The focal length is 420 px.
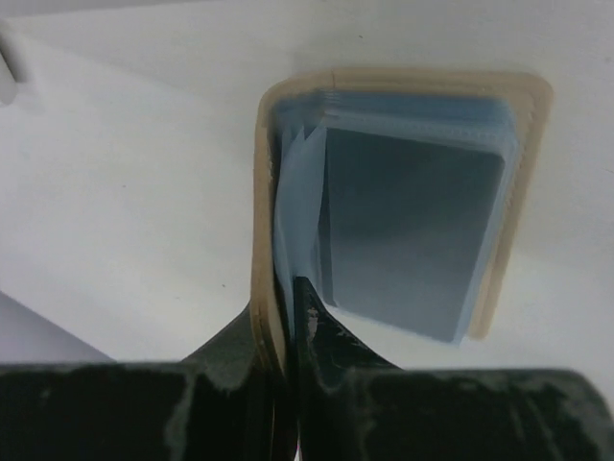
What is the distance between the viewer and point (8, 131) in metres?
0.230

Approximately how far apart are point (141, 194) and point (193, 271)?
0.187ft

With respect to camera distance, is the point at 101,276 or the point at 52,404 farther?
the point at 101,276

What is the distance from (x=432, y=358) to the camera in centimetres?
20.2

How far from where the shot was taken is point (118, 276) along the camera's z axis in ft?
0.988

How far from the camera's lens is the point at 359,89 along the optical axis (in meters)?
0.125

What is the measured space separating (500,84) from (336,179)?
0.054 meters

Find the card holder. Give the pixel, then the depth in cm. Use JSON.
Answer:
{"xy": [416, 216], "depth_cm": 13.7}

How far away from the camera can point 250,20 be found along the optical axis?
0.408ft

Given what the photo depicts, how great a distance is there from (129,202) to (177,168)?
57 millimetres

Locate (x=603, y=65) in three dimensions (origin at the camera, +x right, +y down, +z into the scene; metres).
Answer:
(0.068, -0.038, 0.096)

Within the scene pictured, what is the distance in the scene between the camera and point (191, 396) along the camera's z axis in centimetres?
3.2

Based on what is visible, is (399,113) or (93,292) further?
(93,292)

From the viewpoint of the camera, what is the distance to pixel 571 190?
0.119 metres

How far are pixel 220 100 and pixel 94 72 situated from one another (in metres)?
0.062

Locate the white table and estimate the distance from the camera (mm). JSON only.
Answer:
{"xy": [100, 211], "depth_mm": 247}

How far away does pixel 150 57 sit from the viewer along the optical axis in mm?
151

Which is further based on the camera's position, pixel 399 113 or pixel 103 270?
pixel 103 270

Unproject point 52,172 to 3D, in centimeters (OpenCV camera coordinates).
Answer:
(-15.2, -3.5, 24.1)
